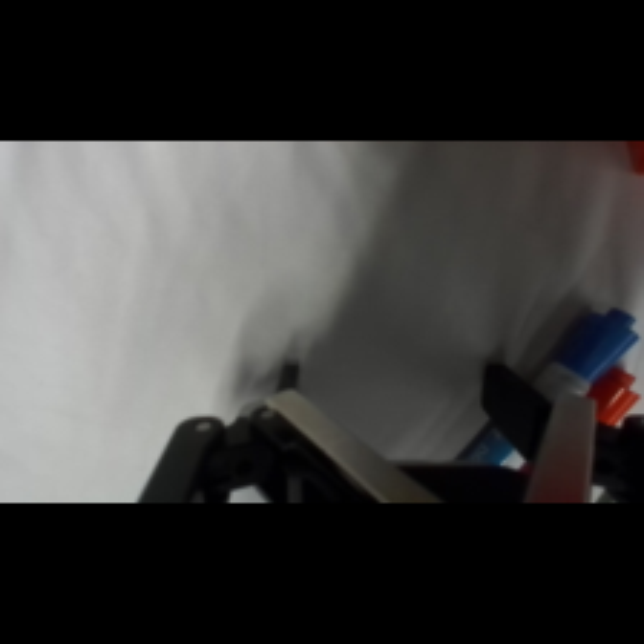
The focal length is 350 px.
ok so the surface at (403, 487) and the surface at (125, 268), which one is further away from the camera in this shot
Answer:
surface at (125, 268)
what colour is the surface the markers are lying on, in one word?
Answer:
white
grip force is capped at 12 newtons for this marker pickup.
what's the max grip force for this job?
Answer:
the grip force is capped at 12 newtons.
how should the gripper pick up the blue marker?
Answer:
close the fingers gently across its body rather than pulling on the cap, so the cap doesn't come off.
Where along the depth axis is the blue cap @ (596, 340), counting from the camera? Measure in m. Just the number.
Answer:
0.142
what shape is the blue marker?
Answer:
it's long and roughly cylindrical.
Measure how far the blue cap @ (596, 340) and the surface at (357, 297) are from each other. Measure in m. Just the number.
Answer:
0.099
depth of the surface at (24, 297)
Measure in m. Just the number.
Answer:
0.150
